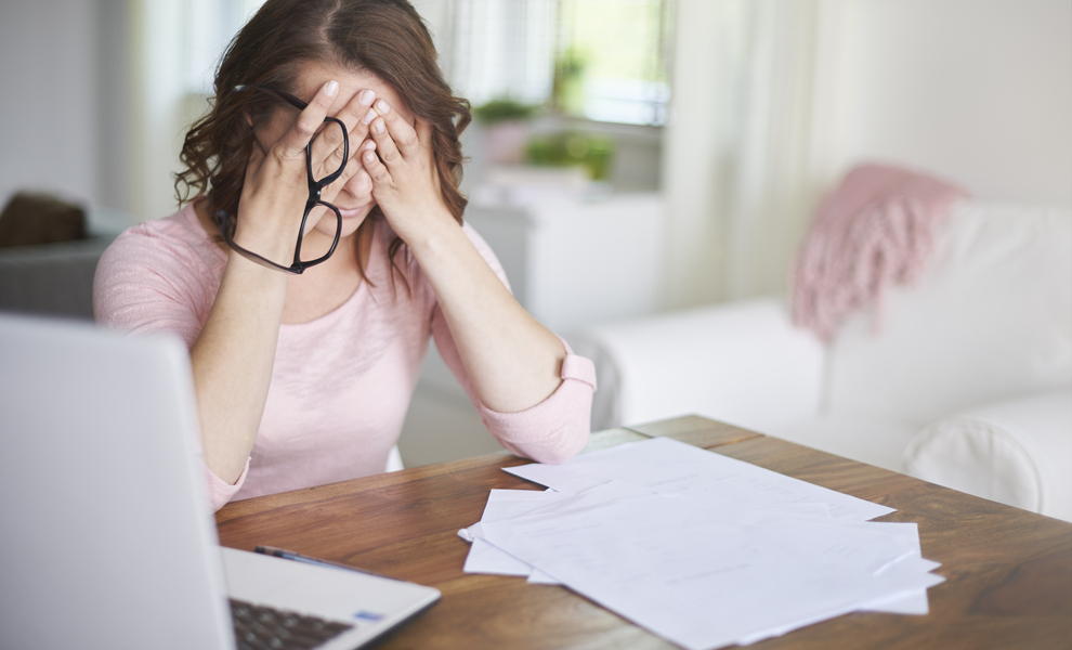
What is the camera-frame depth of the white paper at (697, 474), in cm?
86.9
